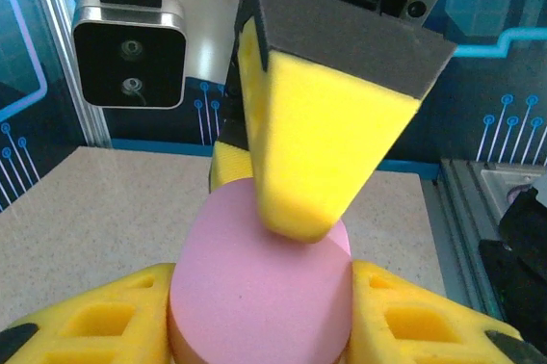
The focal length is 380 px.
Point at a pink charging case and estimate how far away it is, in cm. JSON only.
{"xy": [258, 310], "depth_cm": 7.2}
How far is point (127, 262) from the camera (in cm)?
52.9
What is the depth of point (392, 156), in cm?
71.8
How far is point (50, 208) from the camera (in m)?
0.643
